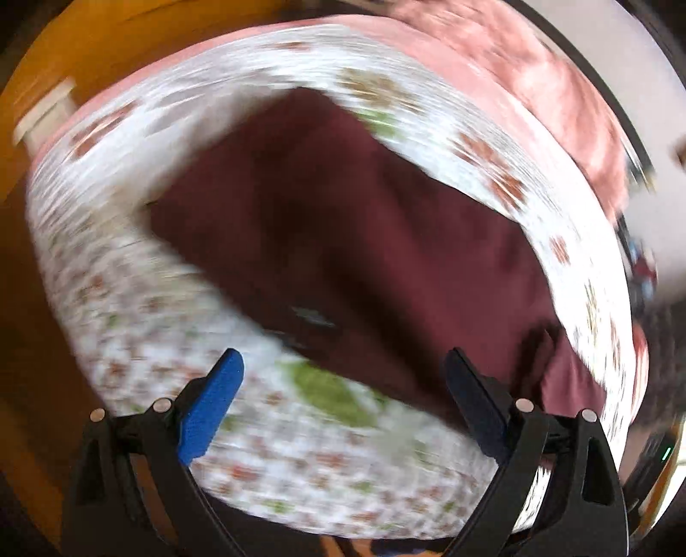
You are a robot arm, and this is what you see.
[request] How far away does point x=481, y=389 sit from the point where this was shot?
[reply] 3.0 inches
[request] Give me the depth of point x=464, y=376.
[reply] 3.5 inches
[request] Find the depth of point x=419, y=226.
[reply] 7.5 inches
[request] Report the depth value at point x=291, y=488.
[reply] 4.8 inches
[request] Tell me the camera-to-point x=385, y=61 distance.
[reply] 13.9 inches
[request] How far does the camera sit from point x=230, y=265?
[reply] 6.1 inches
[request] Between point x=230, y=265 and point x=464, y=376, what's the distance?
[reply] 5.6 inches
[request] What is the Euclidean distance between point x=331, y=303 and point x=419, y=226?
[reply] 3.6 inches
